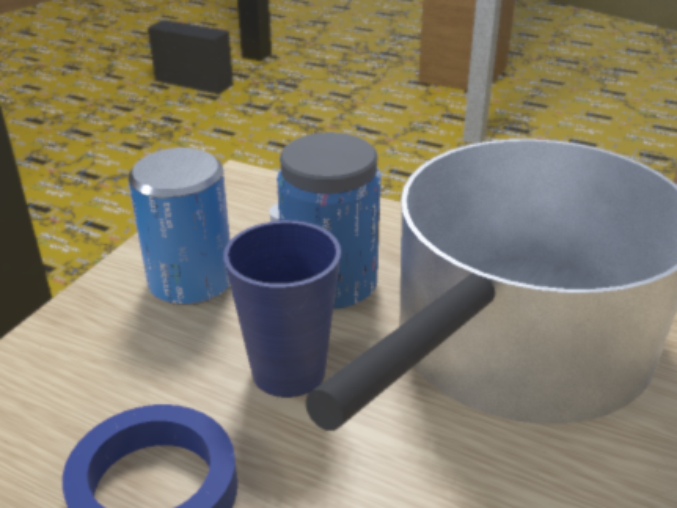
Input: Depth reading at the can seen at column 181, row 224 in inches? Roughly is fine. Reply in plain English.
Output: Somewhere near 24 inches.
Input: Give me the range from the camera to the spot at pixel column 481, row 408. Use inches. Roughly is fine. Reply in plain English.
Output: Depth: 22 inches.
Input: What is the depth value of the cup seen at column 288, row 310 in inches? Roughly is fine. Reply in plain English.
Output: It's roughly 21 inches from the lens.
